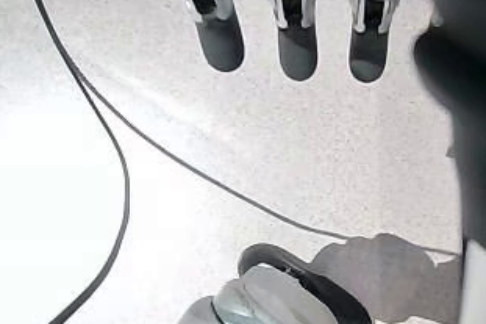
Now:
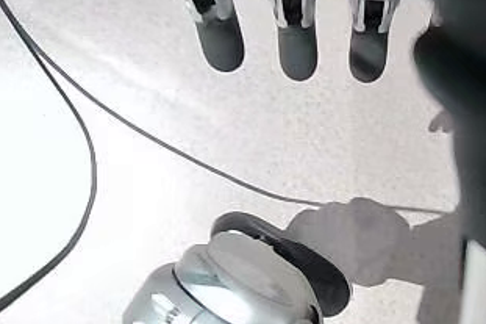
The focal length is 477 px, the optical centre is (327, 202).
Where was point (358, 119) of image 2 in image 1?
[386, 157]
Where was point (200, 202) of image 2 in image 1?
[229, 232]
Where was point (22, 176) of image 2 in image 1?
[64, 202]
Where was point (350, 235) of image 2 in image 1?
[375, 271]
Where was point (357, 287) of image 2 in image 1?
[380, 323]
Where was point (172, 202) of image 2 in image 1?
[203, 232]
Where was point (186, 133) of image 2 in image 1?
[220, 166]
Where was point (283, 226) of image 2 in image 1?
[309, 259]
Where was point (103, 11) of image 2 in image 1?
[149, 50]
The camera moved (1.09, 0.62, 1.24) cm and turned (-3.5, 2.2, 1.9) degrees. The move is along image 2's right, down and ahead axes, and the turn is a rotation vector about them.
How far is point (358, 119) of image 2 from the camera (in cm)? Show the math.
Same point in image 1: (386, 157)
Lens distortion: small
Without the rotation = (386, 157) rotated by (3.5, -2.2, -1.9) degrees = (366, 126)
Shift in x = 366 - 358 = 8 px, too small to triangulate
Depth ≈ 64.9 cm
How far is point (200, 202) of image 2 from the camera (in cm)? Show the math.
Same point in image 1: (229, 232)
Lens distortion: small
Without the rotation = (229, 232) rotated by (3.5, -2.2, -1.9) degrees = (211, 207)
Shift in x = 211 - 200 = 11 px
Pixels from centre = 211 - 327 = -116 px
Depth = (focal length · move right - pixels from centre · move ahead) / shift = (477 · 1.09 - (-116) · 1.24) / 11 = (519.93 - (-143.84)) / 11 = 663.77 / 11 = 60.3 cm
